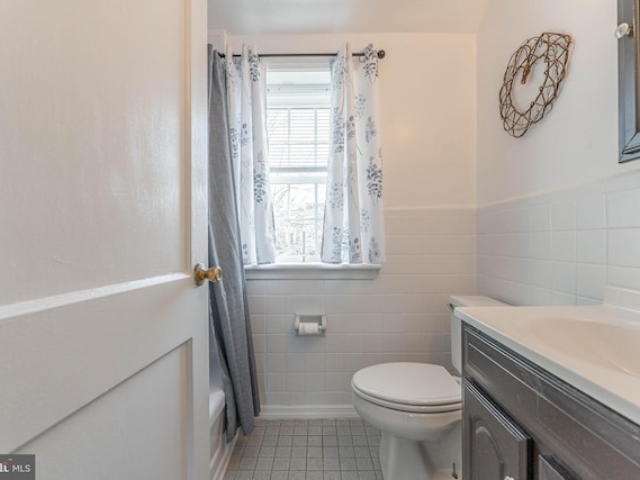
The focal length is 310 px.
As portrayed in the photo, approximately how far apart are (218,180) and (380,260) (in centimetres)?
92

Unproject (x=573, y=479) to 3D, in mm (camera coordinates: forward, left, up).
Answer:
(490, -395, -374)

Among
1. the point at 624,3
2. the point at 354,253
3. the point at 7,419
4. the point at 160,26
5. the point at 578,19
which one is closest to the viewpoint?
the point at 7,419

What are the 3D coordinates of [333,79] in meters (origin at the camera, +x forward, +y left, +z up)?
(1.72, -0.07, 0.89)

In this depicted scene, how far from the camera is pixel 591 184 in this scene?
0.99 metres

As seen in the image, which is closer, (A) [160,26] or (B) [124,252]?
(B) [124,252]

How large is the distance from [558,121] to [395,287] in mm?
1030

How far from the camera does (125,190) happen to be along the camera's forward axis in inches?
21.0

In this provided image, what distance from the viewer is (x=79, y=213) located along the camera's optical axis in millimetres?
440

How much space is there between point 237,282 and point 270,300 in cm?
31

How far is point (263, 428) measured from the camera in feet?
5.54

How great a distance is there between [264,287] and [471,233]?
1205 mm

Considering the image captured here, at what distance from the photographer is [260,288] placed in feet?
5.78

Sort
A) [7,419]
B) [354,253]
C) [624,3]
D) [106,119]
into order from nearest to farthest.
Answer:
[7,419] → [106,119] → [624,3] → [354,253]

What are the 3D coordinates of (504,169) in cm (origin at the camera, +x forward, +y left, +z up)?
(149, -88, 34)

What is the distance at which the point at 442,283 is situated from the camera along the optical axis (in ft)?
5.75

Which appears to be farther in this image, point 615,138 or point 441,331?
point 441,331

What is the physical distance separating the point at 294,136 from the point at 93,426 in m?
1.69

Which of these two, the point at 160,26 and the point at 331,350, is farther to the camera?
the point at 331,350

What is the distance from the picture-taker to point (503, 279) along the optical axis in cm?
147

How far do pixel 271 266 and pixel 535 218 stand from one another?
126 cm

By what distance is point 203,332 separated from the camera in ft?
2.77

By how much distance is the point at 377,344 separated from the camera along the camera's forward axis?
5.75 feet
